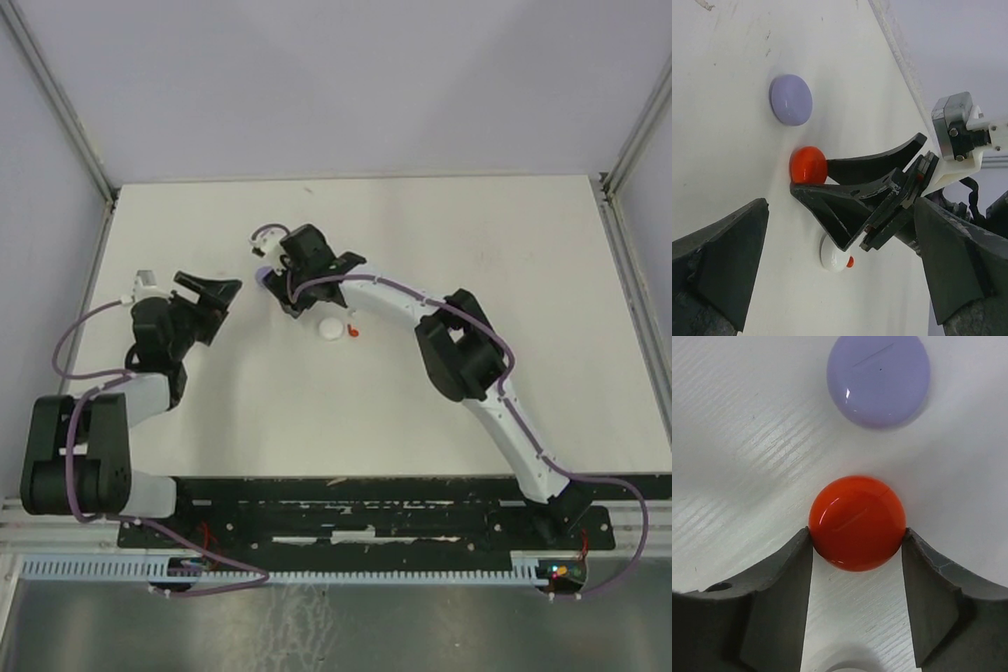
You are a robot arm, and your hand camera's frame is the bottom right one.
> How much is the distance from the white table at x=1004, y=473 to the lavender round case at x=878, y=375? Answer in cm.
around 8.6 centimeters
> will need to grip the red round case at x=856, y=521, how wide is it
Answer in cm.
around 4.6 centimeters
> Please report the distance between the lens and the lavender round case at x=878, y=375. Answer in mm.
around 122 millimeters
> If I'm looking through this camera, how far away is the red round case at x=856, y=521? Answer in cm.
around 13.1 centimeters
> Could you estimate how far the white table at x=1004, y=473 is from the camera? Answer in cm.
around 15.1 centimeters
